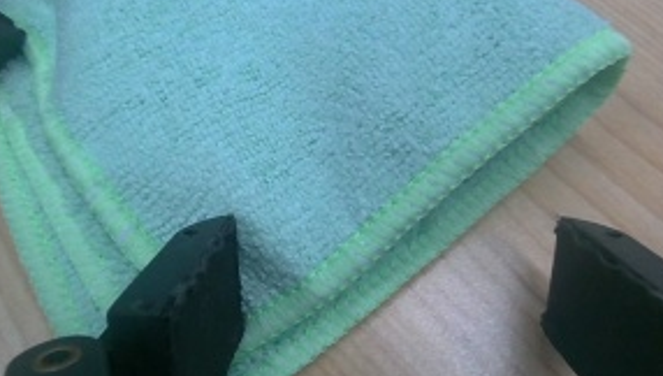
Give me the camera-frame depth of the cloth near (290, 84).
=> ~4.0 inches
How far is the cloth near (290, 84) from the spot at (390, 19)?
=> ~0.9 inches
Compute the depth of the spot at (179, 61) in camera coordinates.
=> ~4.2 inches
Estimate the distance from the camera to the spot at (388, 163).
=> ~3.7 inches
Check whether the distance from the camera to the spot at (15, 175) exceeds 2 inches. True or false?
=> True
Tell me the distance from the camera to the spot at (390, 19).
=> ~4.0 inches
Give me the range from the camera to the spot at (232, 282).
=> ~3.3 inches
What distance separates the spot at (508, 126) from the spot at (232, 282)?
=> ~2.2 inches
